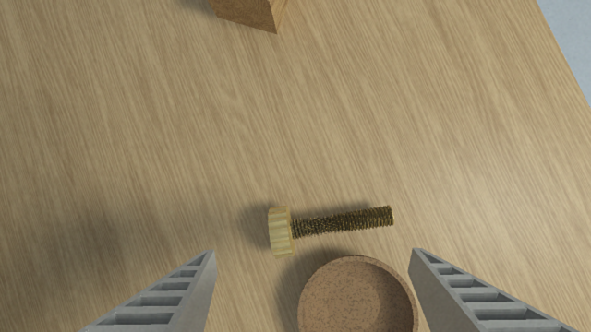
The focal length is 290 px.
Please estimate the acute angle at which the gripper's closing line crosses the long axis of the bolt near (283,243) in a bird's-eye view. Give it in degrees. Roughly 9 degrees.
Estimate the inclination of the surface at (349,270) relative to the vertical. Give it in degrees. Roughly 59 degrees.
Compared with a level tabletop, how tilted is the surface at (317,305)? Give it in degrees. Roughly 33 degrees.
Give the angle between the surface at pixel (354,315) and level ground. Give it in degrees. Roughly 0 degrees.
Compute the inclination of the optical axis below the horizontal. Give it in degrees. Roughly 84 degrees.
